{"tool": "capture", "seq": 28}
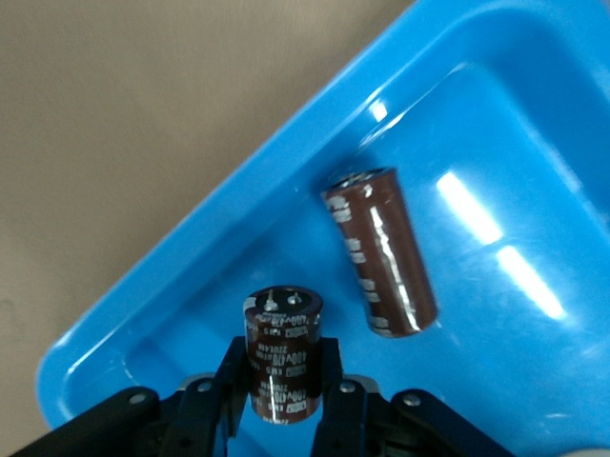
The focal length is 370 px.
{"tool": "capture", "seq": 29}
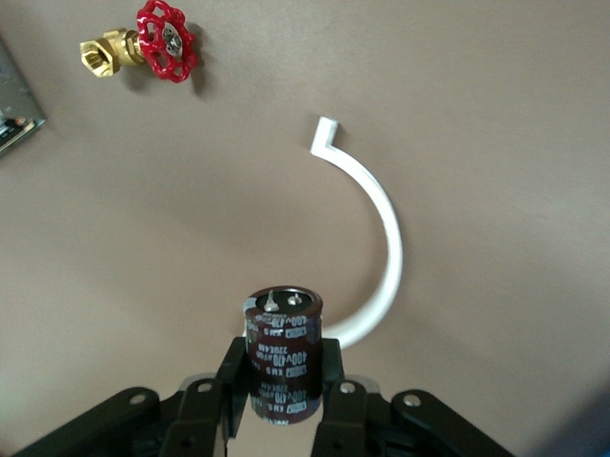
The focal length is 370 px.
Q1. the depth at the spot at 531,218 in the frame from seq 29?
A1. The range from the camera to the spot at 531,218 in the frame from seq 29 is 25.2 cm.

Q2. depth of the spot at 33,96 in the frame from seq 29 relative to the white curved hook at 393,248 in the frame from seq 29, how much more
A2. Seen from the camera, the spot at 33,96 in the frame from seq 29 lies further off than the white curved hook at 393,248 in the frame from seq 29 by about 6.4 cm.

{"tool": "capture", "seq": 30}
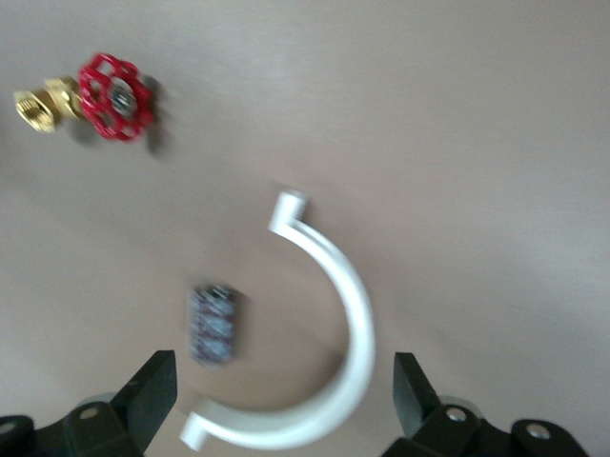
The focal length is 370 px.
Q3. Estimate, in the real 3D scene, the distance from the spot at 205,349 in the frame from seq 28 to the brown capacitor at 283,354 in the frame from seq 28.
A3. A straight line from the spot at 205,349 in the frame from seq 28 to the brown capacitor at 283,354 in the frame from seq 28 would be 6.4 cm long.

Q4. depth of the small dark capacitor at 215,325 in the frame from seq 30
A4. The small dark capacitor at 215,325 in the frame from seq 30 sits 23.9 cm from the camera.

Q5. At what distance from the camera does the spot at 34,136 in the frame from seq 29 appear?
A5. The estimated depth of the spot at 34,136 in the frame from seq 29 from the camera is 32.6 cm.

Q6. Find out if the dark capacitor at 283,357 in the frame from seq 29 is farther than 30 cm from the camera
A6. no

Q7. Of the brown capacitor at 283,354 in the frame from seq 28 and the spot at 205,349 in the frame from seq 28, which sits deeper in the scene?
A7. Given the brown capacitor at 283,354 in the frame from seq 28 and the spot at 205,349 in the frame from seq 28, the farther one from the lens is the spot at 205,349 in the frame from seq 28.

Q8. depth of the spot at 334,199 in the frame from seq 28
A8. The estimated depth of the spot at 334,199 in the frame from seq 28 from the camera is 13.3 cm.

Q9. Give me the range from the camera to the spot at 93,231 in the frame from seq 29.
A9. The distance from the camera to the spot at 93,231 in the frame from seq 29 is 33.4 cm.

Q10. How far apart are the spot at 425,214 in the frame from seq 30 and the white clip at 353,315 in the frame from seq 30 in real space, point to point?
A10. The vector from the spot at 425,214 in the frame from seq 30 to the white clip at 353,315 in the frame from seq 30 has a length of 7.8 cm.

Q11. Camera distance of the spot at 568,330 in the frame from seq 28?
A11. The camera sees the spot at 568,330 in the frame from seq 28 at a depth of 16.3 cm.

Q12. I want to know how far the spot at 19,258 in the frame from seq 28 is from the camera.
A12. The camera sees the spot at 19,258 in the frame from seq 28 at a depth of 17.7 cm.

